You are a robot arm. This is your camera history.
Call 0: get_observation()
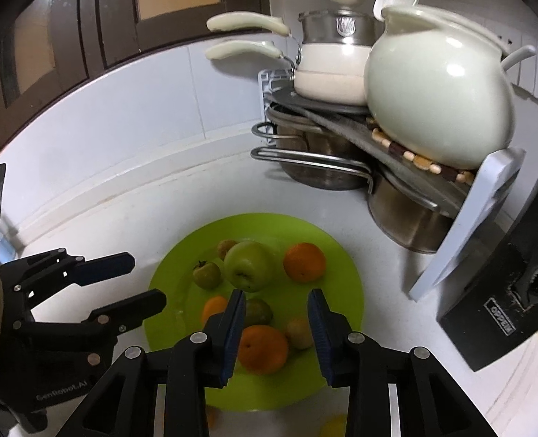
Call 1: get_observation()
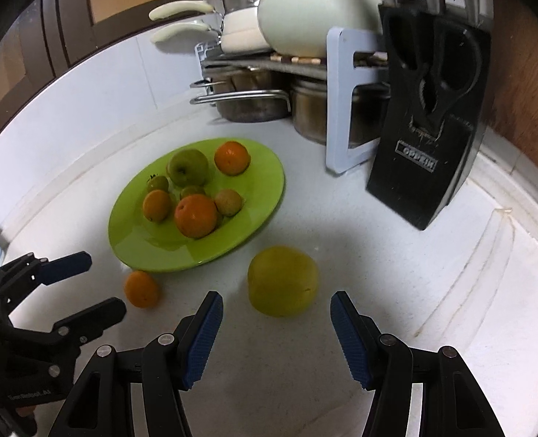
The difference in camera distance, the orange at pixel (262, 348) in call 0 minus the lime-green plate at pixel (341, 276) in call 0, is -67mm.
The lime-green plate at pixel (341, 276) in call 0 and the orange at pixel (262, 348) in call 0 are 109mm apart.
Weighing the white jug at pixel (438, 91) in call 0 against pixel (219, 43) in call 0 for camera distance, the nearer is the white jug at pixel (438, 91) in call 0.
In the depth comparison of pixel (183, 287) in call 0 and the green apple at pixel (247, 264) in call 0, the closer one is the green apple at pixel (247, 264) in call 0.
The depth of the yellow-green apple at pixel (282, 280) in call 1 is 134mm.
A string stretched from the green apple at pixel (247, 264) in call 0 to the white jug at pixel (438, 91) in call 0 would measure 208mm.
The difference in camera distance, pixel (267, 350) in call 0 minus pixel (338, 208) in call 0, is -169mm.
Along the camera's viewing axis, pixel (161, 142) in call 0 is 397mm out.
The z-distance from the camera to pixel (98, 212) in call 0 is 371mm.
